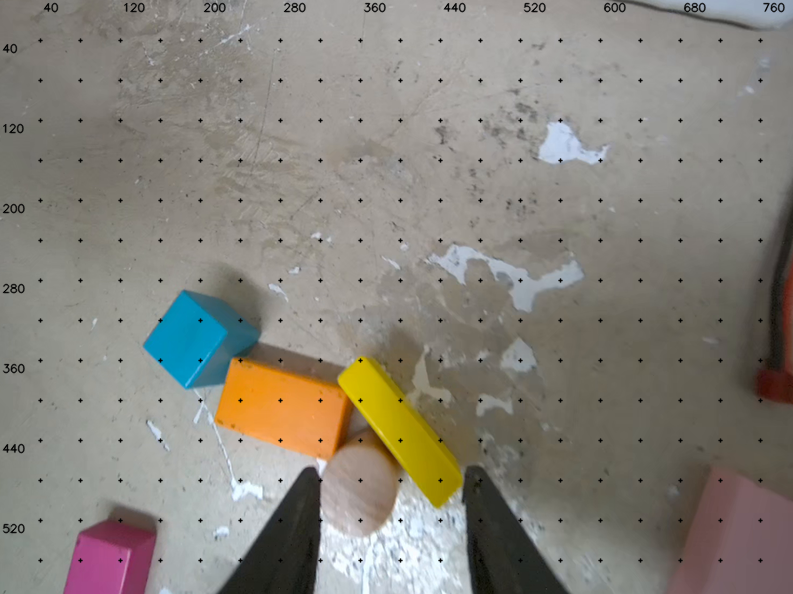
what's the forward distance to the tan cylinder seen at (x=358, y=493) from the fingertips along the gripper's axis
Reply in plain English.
The gripper's remaining advance to be level with the tan cylinder seen at (x=358, y=493) is 27mm.
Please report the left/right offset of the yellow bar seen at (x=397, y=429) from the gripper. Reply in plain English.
The lateral offset of the yellow bar seen at (x=397, y=429) from the gripper fingertips is 4mm right.
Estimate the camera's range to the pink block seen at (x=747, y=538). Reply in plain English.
The pink block seen at (x=747, y=538) appears at a camera distance of 126mm.
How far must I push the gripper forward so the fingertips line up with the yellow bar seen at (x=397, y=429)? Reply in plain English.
The approach depth from the fingertips to the yellow bar seen at (x=397, y=429) is about 39mm.
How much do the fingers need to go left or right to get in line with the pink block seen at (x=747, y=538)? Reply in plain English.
The side-to-side move that centers the gripper on the pink block seen at (x=747, y=538) is 125mm right.
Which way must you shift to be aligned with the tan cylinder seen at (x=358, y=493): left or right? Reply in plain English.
For alignment with the tan cylinder seen at (x=358, y=493), the direction of travel is left.
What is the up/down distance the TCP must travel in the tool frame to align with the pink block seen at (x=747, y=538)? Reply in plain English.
Viewed through the wrist-mounted camera, the pink block seen at (x=747, y=538) is displaced vertically from the gripper's boresight by 43mm down.
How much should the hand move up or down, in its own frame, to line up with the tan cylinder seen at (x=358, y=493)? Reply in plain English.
To line the gripper up with the tan cylinder seen at (x=358, y=493) in its own frame, it must move 40mm down.
